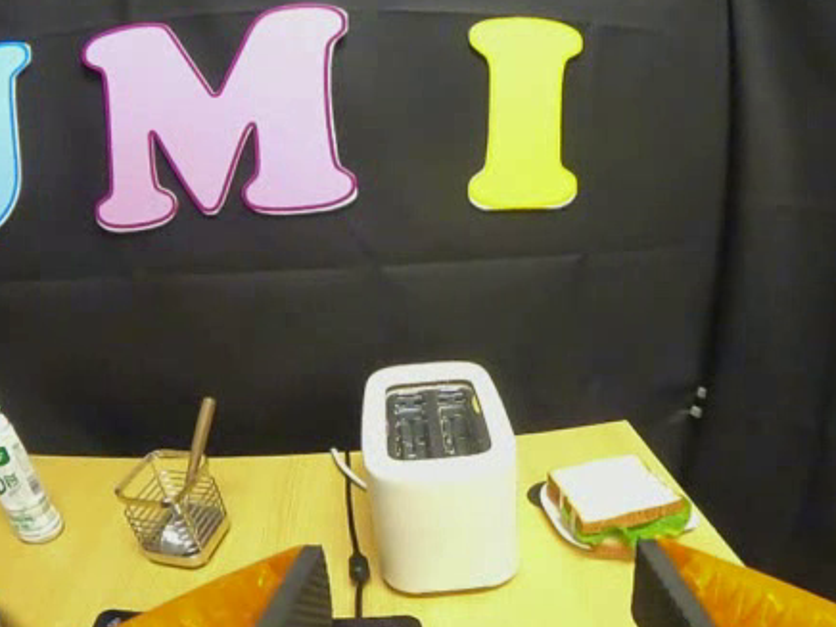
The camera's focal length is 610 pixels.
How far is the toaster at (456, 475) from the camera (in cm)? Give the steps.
Actual span ≈ 12.2 cm
Edges: (363, 481), (516, 472)
Span in the image = √((516 - 363)² + (481 - 472)²) = 153 px
Distance = focal length · actual span / span in the image = 610 · 12.2 / 153 = 48.6 cm
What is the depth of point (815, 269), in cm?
84.4
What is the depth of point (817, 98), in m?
0.799
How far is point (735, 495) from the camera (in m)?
1.001
